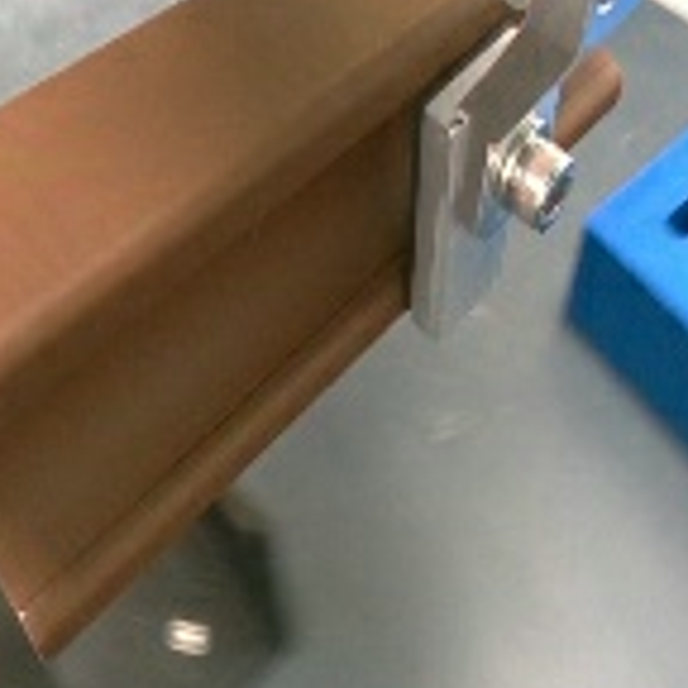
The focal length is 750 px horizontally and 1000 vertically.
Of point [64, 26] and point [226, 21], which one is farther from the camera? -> point [64, 26]
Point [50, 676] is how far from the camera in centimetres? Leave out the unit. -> 27.7
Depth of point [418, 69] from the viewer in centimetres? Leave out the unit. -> 10.4
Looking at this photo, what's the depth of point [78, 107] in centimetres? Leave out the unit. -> 9.3
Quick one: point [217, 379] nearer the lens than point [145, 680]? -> yes
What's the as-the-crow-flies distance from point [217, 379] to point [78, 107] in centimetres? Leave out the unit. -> 3.4
